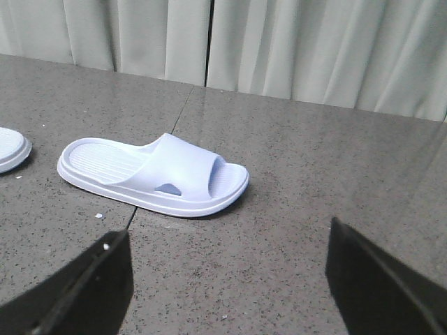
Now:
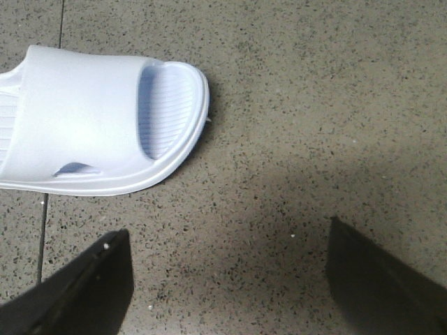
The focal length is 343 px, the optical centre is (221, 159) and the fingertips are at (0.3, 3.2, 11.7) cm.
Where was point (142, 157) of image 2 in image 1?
[207, 192]
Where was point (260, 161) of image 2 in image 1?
[271, 223]
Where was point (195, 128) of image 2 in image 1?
[238, 190]
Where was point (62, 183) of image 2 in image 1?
[155, 196]
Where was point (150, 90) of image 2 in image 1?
[216, 170]
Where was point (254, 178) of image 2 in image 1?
[266, 230]
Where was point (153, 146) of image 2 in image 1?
[212, 192]
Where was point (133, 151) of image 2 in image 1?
[204, 187]
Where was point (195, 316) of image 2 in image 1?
[216, 290]
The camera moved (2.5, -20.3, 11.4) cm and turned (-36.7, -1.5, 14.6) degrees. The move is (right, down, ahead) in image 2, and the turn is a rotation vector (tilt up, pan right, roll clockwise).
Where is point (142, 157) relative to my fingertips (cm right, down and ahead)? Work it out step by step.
Same point in image 1: (207, 192)
Lens distortion: small
With the camera's turn undone = (207, 192) rotated by (36.7, 1.5, -14.6) degrees = (193, -44)
Parallax in y = -44 - 157 = -201 px
Pixels from centre = -44 - 159 = -203 px
Depth = (focal length * move down - pixels from centre * move ahead) / parallax = (343 * (-20.3) - (-203) * 11.4) / (-201) = (-6962.9 - (-2314.2)) / (-201) = -4648.7 / (-201) = 23.1 cm
Right of the camera = (x - centre x) * depth / focal length = (142 - 221) * 23.1 / 343 = -5.3 cm
Down from the camera = (y - centre y) * depth / focal length = (157 - 159) * 23.1 / 343 = -0.1 cm
From the fingertips = (right, down, depth) - fingertips = (-5.3, -0.1, 23.1) - (0.3, 3.2, 11.7) = (-5.6, -3.3, 11.4) cm
Between the fingers? no
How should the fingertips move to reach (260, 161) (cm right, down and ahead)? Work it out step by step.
Same point in image 1: (271, 223)
Lens distortion: small
With the camera's turn undone = (271, 223) rotated by (36.7, 1.5, -14.6) degrees = (272, -26)
Parallax in y = -26 - 161 = -187 px
Pixels from centre = -26 - 159 = -185 px
Depth = (focal length * move down - pixels from centre * move ahead) / parallax = (343 * (-20.3) - (-185) * 11.4) / (-187) = (-6962.9 - (-2109)) / (-187) = -4853.9 / (-187) = 26.0 cm
Right of the camera = (x - centre x) * depth / focal length = (260 - 221) * 26.0 / 343 = 3.0 cm
Down from the camera = (y - centre y) * depth / focal length = (161 - 159) * 26.0 / 343 = 0.2 cm
From the fingertips = (right, down, depth) - fingertips = (3.0, 0.2, 26.0) - (0.3, 3.2, 11.7) = (2.7, -3.0, 14.3) cm
Between the fingers? no
